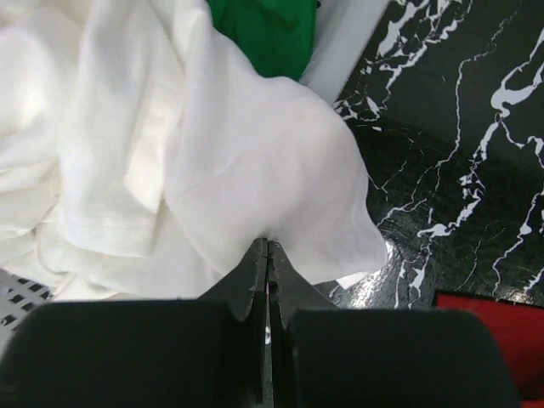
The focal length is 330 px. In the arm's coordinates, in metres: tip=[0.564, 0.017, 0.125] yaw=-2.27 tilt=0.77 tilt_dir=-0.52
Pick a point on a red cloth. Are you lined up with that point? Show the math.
Red cloth: pixel (516, 325)
Going straight down, the gripper lands at: (269, 250)
Gap right in the picture ≈ 0.044 m
Gap up in the picture ≈ 0.020 m, after correcting for the viewing angle (in raw pixels, the point is below the landing spot)
Picture right, in the arm's axes = (cos(yaw), sin(yaw)) = (cos(-2.27), sin(-2.27)) = (-0.644, -0.765)
Picture up, in the arm's axes = (-sin(yaw), cos(yaw)) = (0.765, -0.644)
Move = gap right * picture right + gap up * picture up = 0.044 * (-0.644, -0.765) + 0.020 * (0.765, -0.644) = (-0.013, -0.047) m
Goal = tip + move = (0.564, 0.017) + (-0.013, -0.047) = (0.551, -0.030) m
Length of the move = sqrt((-0.013)^2 + (-0.047)^2) = 0.049 m
Lined up (within 0.02 m)? 0.049 >= 0.02, so no
